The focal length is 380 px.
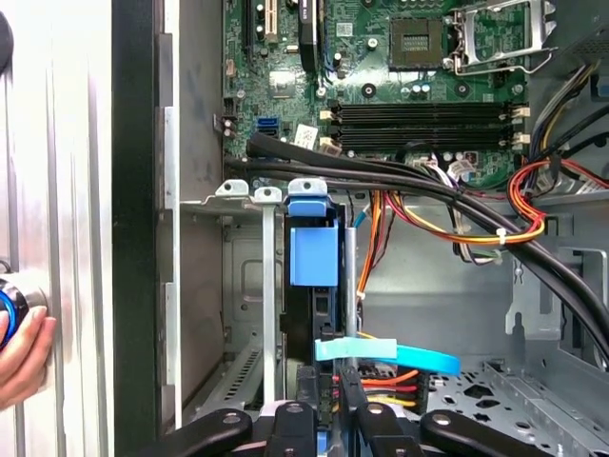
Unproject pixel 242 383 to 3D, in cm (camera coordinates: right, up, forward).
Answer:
(-4.1, -9.7, 24.3)

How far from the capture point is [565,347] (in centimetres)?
29.5

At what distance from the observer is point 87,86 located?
340mm

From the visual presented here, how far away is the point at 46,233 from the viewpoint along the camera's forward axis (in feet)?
1.138

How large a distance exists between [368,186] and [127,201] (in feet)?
0.471

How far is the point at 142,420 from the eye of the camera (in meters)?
0.157

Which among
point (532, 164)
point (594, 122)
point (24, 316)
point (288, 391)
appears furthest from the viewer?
point (24, 316)

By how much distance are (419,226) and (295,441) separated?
0.576ft

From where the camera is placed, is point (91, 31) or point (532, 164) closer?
point (532, 164)

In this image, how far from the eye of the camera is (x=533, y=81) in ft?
1.016

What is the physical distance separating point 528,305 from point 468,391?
7.6cm

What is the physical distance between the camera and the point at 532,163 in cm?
27.1

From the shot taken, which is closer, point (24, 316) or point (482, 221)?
point (482, 221)

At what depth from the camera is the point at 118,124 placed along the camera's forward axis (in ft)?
0.516

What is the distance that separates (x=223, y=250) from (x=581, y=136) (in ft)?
1.027

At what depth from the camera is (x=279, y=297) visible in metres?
0.177

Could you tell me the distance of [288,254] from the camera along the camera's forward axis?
17.4cm

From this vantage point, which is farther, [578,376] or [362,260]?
[362,260]

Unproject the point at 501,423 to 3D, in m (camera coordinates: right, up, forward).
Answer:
(0.120, -0.116, 0.227)

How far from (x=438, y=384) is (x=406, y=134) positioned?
0.195 meters

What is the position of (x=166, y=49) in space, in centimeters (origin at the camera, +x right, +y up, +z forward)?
(-6.0, 7.9, 16.2)

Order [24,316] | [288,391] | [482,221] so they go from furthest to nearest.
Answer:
1. [24,316]
2. [482,221]
3. [288,391]

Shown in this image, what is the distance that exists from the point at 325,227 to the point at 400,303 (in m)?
0.175
